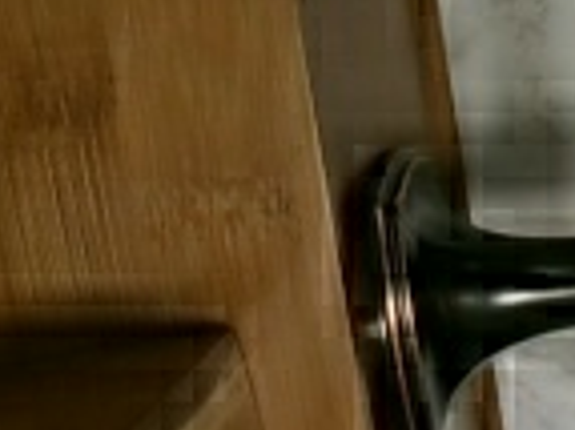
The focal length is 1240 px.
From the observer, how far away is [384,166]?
0.210 meters

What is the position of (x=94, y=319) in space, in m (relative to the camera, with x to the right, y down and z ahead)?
(-0.027, 0.014, 0.181)

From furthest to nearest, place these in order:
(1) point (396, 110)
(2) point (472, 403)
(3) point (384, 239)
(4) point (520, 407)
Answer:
(4) point (520, 407) → (2) point (472, 403) → (1) point (396, 110) → (3) point (384, 239)

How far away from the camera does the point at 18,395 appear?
0.167 m

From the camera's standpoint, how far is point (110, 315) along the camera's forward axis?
0.180 m

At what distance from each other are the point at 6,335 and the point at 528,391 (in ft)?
0.506

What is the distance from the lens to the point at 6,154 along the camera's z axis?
7.04 inches

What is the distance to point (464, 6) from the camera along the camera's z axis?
0.283 meters

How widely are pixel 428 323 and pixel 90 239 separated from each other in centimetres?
5.7

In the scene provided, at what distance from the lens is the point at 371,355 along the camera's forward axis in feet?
0.618

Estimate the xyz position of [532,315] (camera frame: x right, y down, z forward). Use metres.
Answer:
(0.042, 0.017, 0.210)

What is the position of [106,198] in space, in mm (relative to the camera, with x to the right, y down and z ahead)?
(-25, -2, 176)

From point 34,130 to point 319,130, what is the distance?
4.0cm

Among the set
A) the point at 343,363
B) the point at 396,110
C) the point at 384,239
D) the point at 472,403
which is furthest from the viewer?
the point at 472,403

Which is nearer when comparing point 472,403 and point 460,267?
point 460,267

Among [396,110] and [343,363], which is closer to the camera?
[343,363]

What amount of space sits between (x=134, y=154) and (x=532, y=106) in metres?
0.137

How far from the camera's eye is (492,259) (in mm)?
209

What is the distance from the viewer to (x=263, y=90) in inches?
6.59

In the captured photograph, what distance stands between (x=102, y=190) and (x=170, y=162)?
1.1 cm

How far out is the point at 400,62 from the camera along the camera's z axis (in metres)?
0.239

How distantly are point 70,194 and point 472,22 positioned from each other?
13.5cm
